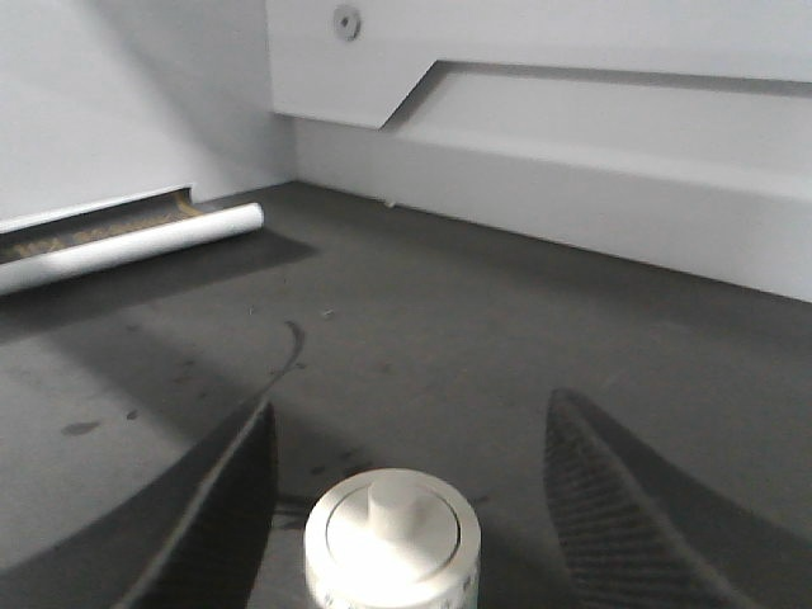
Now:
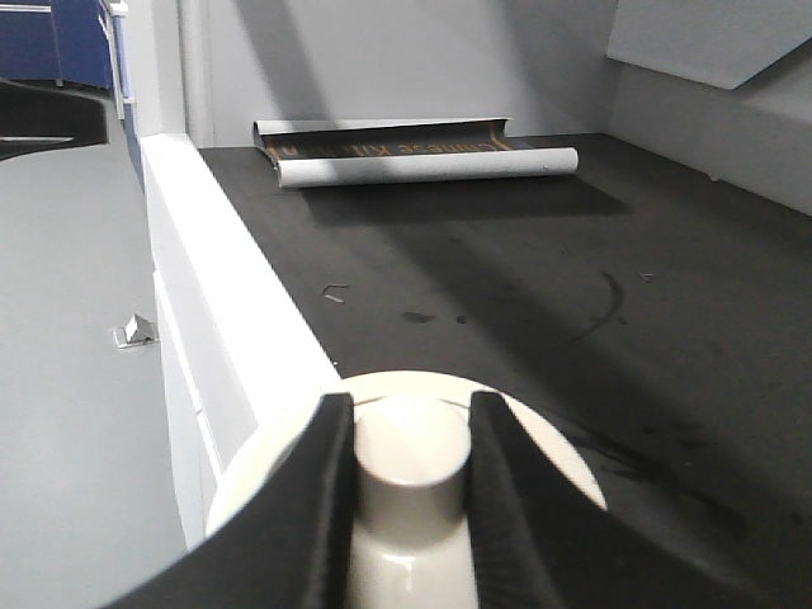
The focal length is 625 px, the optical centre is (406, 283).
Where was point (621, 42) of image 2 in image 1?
[283, 98]
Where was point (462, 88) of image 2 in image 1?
[132, 164]
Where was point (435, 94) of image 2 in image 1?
[103, 176]
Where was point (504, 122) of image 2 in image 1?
[188, 190]
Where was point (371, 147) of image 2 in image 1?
[40, 244]
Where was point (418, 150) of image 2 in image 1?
[94, 237]
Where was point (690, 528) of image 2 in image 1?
hidden
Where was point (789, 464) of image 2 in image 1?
[438, 458]
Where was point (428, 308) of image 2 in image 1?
[94, 414]
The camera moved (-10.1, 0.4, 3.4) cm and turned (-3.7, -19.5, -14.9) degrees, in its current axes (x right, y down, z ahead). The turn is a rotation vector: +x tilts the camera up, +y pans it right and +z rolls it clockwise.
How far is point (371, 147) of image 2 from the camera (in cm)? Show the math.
Same point in image 1: (40, 244)
Lens distortion: small
With the camera's turn undone = (40, 244) rotated by (3.7, 19.5, 14.9) degrees = (306, 153)
Shift in x = 306 - 371 = -65 px
Pixels from centre = 306 - 406 = -100 px
Depth = (focal length · move right - pixels from centre · move ahead) / shift = (625 · (-10.1) - (-100) · 3.4) / (-65) = (-6312.5 - (-340)) / (-65) = -5972.5 / (-65) = 91.9 cm
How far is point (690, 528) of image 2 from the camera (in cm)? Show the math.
Same point in image 1: hidden, so can't triangulate
Depth ≈ 35.3 cm
